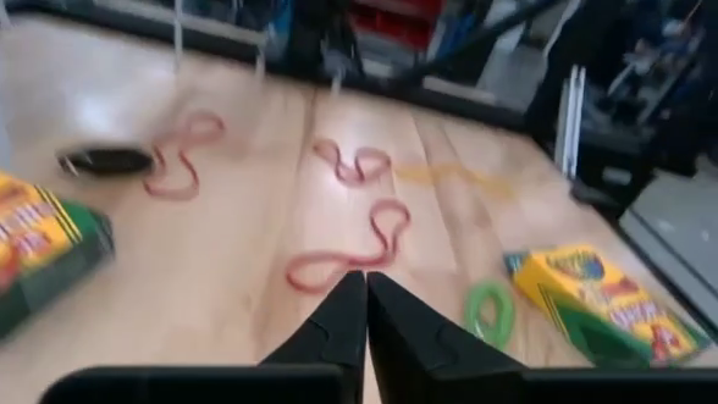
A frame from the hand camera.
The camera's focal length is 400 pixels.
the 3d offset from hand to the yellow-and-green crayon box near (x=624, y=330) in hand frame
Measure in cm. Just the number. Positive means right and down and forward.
[+16.7, +8.6, +10.5]

